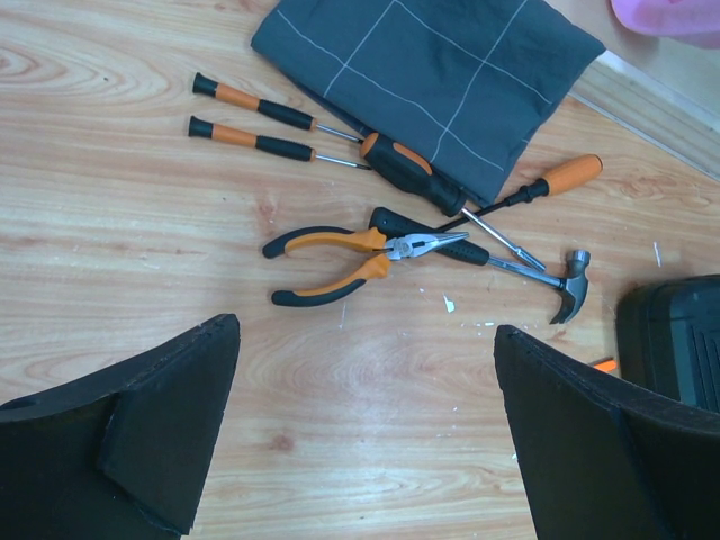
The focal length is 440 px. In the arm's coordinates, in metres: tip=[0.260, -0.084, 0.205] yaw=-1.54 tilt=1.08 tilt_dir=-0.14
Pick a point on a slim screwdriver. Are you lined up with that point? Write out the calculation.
Slim screwdriver: at (286, 149)
Going straight down, the gripper lands at: (289, 342)
Offset right in the picture: about -0.012 m
Offset up in the picture: about 0.146 m
Picture right, in the arm's axes = (cos(yaw), sin(yaw)) = (cos(-1.54), sin(-1.54)) = (0.031, -1.000)
Picture up, in the arm's axes = (-sin(yaw), cos(yaw)) = (1.000, 0.031)
Move = offset right * picture right + offset up * picture up = -0.012 * (0.031, -1.000) + 0.146 * (1.000, 0.031) = (0.146, 0.017) m
Target = tip + move = (0.260, -0.084) + (0.146, 0.017) = (0.406, -0.067) m
Distance to move = sqrt(0.146^2 + 0.017^2) = 0.147 m
Lined up (within 0.02 m)? 0.147 >= 0.02, so no
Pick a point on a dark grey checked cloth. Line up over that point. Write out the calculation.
Dark grey checked cloth: at (458, 79)
Going straight down, the gripper lands at: (289, 342)
Offset right in the picture: about 0.126 m
Offset up in the picture: about 0.223 m
Picture right, in the arm's axes = (cos(yaw), sin(yaw)) = (cos(-1.54), sin(-1.54)) = (0.031, -1.000)
Picture up, in the arm's axes = (-sin(yaw), cos(yaw)) = (1.000, 0.031)
Move = offset right * picture right + offset up * picture up = 0.126 * (0.031, -1.000) + 0.223 * (1.000, 0.031) = (0.227, -0.119) m
Target = tip + move = (0.260, -0.084) + (0.227, -0.119) = (0.487, -0.203) m
Distance to move = sqrt(0.227^2 + (-0.119)^2) = 0.256 m
Lined up before the move (within 0.02 m)? 0.256 >= 0.02, so no
